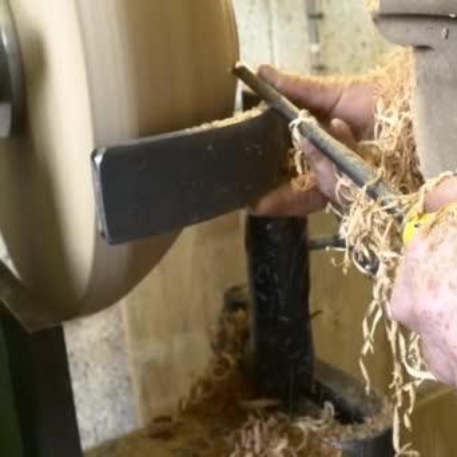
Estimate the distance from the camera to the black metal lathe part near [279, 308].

1.104 m

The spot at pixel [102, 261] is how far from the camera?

0.915 m

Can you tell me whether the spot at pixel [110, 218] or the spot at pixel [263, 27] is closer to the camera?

The spot at pixel [110, 218]

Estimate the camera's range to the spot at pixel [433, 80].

0.851 m

